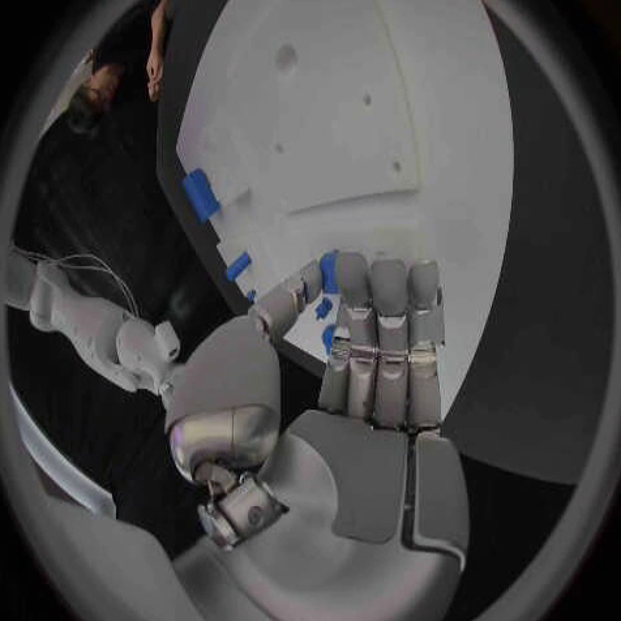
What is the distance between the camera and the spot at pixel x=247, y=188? 15.7 cm
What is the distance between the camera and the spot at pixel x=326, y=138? 8.5 cm
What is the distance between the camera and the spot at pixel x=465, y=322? 9.9 cm
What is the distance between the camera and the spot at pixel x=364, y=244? 11.2 cm
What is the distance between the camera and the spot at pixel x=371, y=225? 10.7 cm
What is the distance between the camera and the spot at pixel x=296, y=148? 10.0 cm
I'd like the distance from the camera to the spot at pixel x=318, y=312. 18.9 cm
